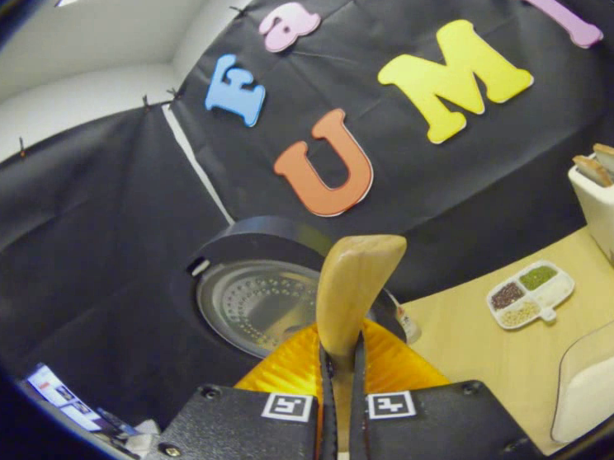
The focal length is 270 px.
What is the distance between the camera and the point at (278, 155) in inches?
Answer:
34
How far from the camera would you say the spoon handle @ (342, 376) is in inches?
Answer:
4
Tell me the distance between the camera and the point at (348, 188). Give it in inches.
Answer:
30
